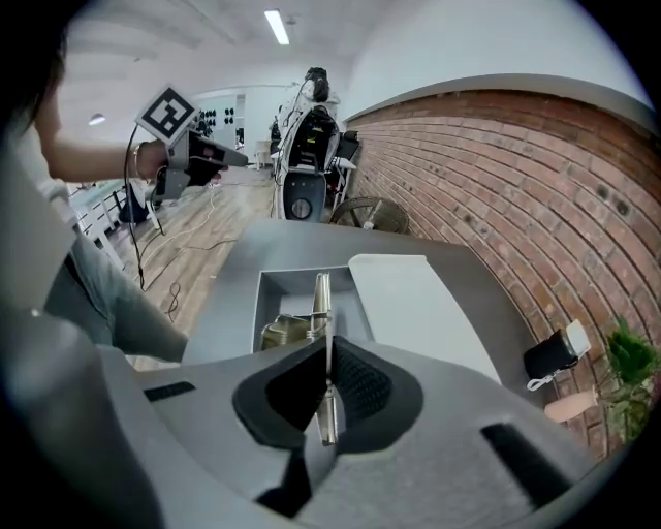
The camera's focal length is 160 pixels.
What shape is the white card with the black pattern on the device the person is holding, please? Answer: Square
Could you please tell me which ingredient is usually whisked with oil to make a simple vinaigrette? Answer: Vinegar
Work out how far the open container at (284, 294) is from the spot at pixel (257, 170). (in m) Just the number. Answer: 4.144
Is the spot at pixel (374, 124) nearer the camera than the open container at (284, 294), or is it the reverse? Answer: open container at (284, 294)
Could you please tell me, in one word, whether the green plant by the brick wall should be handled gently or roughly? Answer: Gently
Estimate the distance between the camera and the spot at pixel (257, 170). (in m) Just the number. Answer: 3.266
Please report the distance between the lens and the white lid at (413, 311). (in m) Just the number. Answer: 0.175
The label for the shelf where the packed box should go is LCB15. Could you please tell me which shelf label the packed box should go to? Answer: LCB15
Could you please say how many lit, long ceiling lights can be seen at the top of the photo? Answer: Just one
